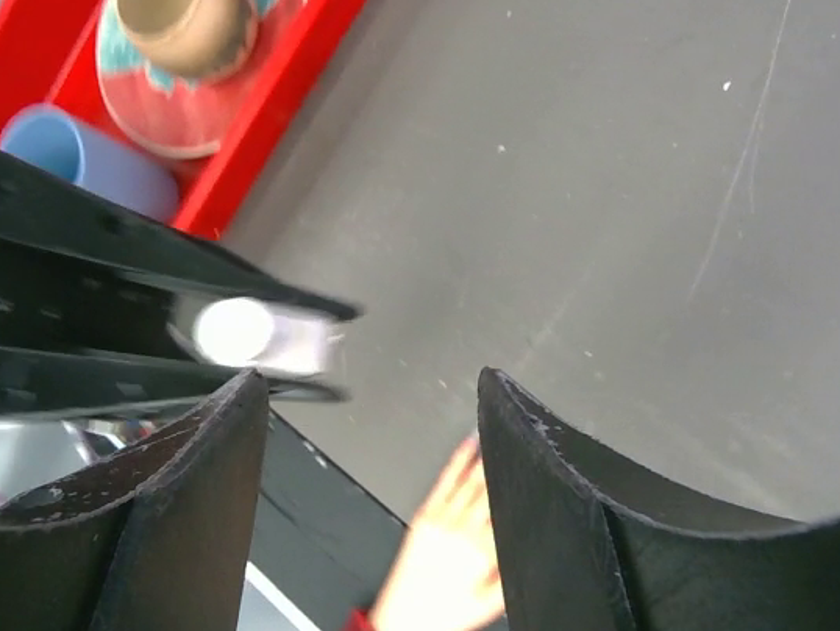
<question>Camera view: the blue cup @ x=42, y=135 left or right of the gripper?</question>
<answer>left</answer>
